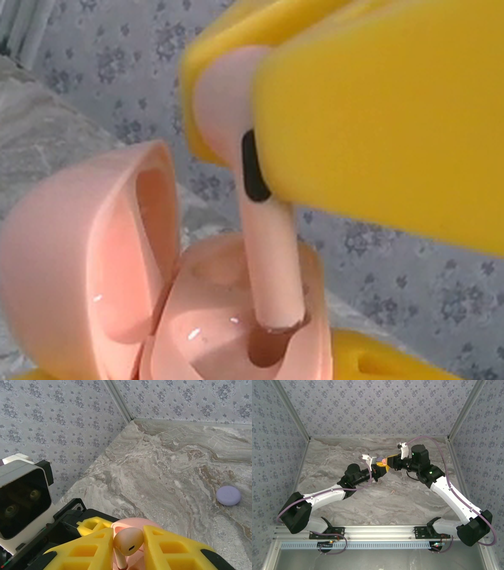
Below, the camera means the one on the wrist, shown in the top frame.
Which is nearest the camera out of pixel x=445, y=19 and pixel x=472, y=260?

pixel x=445, y=19

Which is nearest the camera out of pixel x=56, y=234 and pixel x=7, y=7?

pixel x=56, y=234

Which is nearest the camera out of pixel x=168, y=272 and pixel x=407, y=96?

pixel x=407, y=96

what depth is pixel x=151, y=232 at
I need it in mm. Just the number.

88

